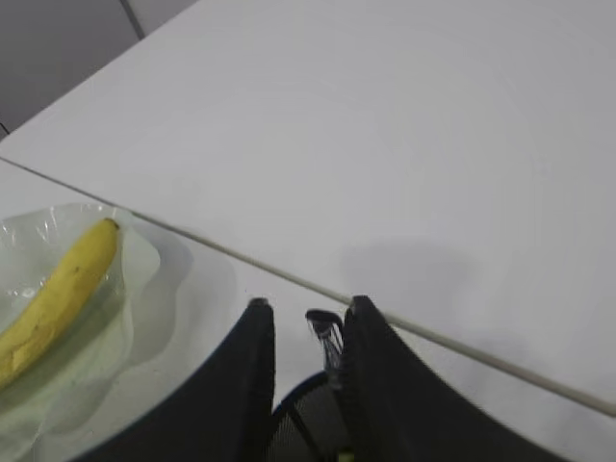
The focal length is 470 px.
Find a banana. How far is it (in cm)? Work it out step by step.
Position in the image: (63, 295)
Edge pixels: (39, 290), (74, 318)
Size in the image = sqrt((74 - 39)**2 + (318 - 290)**2) = 45 px
Physical size ~ 3.3 cm
Distance from the camera = focal length * physical size / size in the image = 470 * 3.3 / 45 = 34.5 cm
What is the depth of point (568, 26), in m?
0.552
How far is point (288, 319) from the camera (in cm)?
35.0
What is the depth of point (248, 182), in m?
0.471
